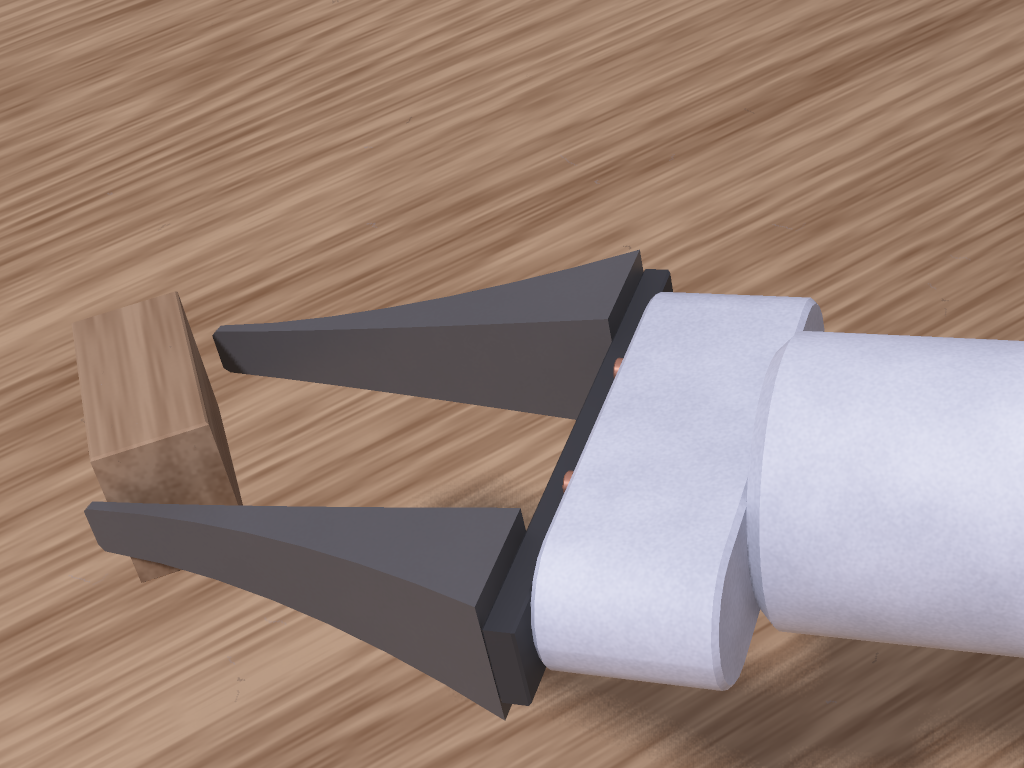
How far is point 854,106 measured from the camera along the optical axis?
743mm

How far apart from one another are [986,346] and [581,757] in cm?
29.0

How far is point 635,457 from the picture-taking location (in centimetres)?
31.7

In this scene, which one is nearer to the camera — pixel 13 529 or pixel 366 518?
pixel 366 518

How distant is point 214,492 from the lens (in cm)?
35.3

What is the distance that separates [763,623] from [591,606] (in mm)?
304

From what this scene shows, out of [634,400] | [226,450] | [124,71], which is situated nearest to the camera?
[634,400]

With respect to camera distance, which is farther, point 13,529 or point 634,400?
point 13,529

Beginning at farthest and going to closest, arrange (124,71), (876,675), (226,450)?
(124,71)
(876,675)
(226,450)

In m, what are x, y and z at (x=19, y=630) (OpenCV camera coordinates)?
(-0.165, 0.083, 0.588)

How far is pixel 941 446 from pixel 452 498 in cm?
34.4

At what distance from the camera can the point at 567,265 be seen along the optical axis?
2.256 ft

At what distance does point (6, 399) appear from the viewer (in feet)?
2.124

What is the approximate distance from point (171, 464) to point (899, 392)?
14.3cm

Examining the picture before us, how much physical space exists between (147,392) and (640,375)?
101 mm

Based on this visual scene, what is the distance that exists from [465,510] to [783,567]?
5.7cm

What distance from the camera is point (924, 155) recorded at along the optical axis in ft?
2.377

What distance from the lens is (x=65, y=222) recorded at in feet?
2.304

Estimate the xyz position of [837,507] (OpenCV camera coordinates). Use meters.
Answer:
(0.055, 0.021, 0.294)

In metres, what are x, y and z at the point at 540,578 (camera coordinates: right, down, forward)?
(0.005, 0.033, 0.300)

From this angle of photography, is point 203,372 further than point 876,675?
No

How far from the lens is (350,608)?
323 mm

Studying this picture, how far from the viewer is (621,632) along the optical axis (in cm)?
29.5
